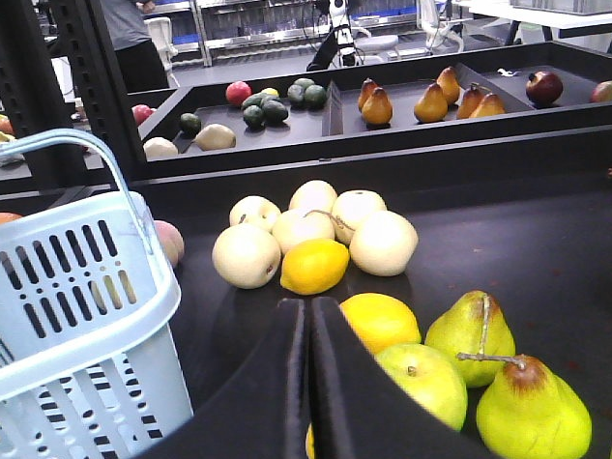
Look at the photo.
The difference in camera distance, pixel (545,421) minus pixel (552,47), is -113.4 cm.
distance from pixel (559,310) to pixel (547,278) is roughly 5.9 cm
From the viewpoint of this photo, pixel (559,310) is 50.9 cm away.
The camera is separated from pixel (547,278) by 56.0 cm.
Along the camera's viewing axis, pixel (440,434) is 6.6 cm out.
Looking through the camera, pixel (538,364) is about 34.0 cm away.
